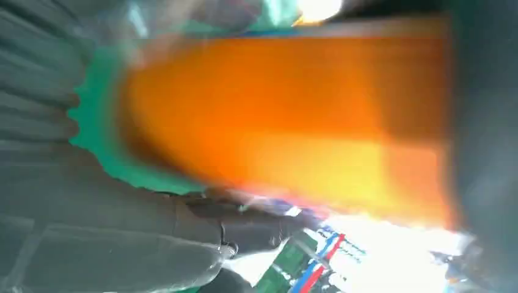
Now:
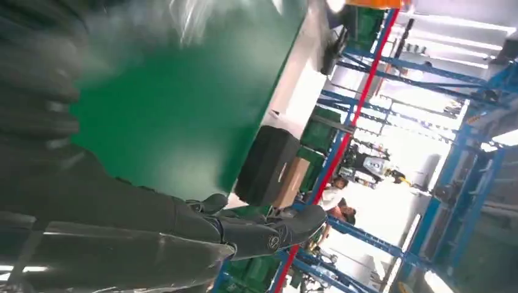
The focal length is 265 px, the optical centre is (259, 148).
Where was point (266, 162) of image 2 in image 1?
out of view
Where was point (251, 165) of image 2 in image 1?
out of view
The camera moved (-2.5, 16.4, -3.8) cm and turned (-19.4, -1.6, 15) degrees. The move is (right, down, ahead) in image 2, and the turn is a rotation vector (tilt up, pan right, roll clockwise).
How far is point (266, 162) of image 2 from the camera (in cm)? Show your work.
In image 1: out of view, so can't triangulate
Depth ≈ 84.4 cm
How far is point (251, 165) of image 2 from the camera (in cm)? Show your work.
In image 1: out of view, so can't triangulate
Depth ≈ 84.8 cm
